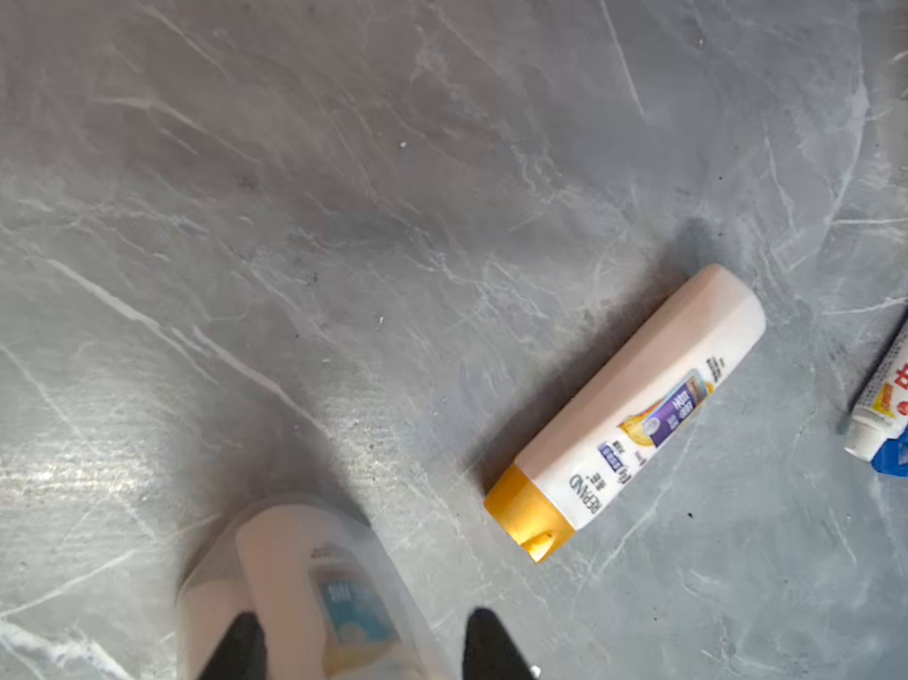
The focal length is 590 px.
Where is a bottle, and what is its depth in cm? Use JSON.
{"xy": [588, 455], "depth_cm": 20.7}
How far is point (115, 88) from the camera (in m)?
0.151
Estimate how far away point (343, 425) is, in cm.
19.9
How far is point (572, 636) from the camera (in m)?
0.269
